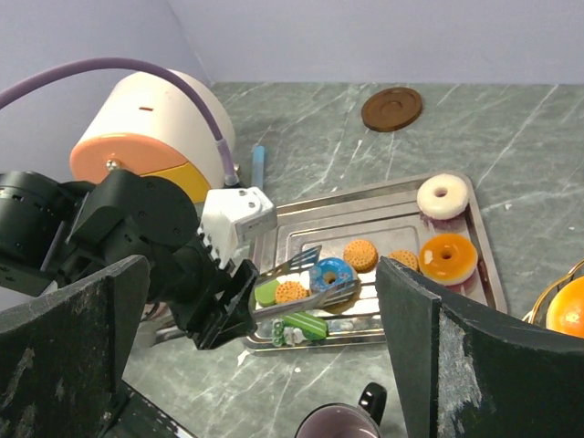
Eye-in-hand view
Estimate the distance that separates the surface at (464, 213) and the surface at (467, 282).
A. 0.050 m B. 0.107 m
B. 0.107 m
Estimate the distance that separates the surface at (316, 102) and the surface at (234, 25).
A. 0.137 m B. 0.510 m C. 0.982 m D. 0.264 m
D. 0.264 m
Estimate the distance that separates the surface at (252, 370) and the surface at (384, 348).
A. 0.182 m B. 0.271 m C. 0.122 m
A. 0.182 m
